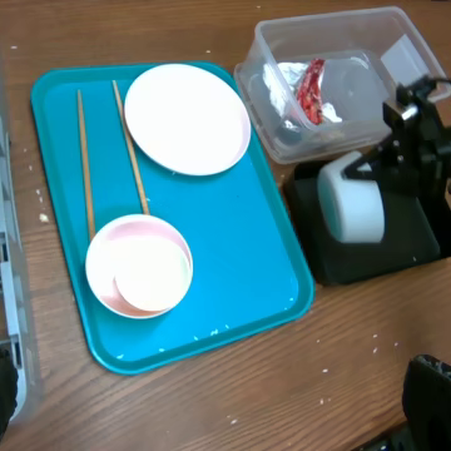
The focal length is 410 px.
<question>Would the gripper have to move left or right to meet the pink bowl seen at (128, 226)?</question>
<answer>left</answer>
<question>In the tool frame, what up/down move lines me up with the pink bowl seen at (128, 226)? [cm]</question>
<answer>down: 13.4</answer>
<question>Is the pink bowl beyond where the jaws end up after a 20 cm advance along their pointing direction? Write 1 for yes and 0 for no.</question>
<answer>1</answer>
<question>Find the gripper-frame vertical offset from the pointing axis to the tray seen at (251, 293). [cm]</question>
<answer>down: 24.4</answer>
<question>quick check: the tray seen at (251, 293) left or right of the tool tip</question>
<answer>right</answer>
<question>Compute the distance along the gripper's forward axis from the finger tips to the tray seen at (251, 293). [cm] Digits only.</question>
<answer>37.3</answer>
